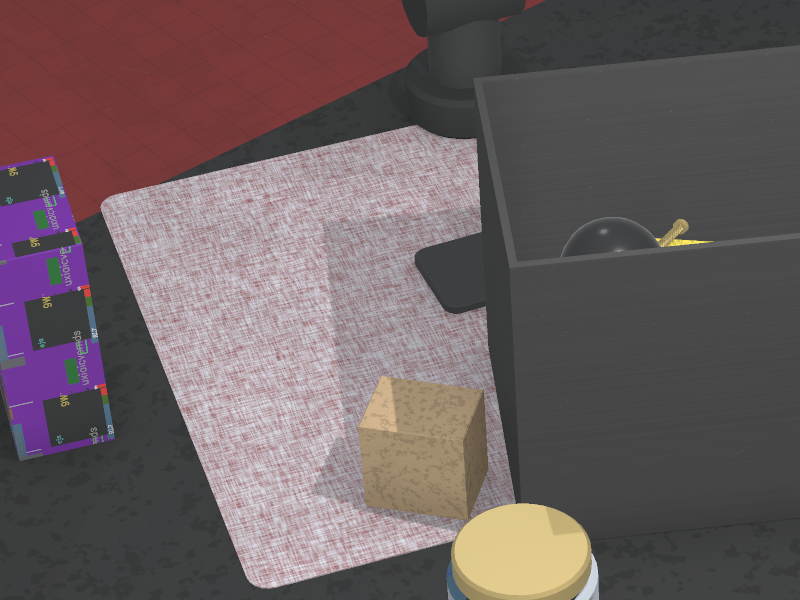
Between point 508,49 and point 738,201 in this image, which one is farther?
point 508,49

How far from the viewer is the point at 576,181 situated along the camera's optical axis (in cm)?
182.2

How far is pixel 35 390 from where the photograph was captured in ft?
5.954

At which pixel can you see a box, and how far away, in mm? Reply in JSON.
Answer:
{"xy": [424, 447], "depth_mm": 1742}

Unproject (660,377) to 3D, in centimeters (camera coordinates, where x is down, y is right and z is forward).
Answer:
(4.6, 15.6, 167.5)

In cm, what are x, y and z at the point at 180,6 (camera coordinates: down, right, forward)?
(-36.2, -27.0, 344.6)

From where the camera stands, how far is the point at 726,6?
222.8cm

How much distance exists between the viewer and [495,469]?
5.935ft

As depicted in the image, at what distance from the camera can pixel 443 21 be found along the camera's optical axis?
2.043 m

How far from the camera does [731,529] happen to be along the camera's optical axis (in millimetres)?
1752

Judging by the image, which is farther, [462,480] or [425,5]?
[425,5]

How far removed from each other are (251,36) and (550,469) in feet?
5.718

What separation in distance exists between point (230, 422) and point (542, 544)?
13.72 inches

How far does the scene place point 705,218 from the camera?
1.850 meters

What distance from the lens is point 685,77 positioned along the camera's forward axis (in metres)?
1.780

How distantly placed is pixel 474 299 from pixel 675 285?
0.323m

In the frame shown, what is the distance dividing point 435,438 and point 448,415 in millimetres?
21
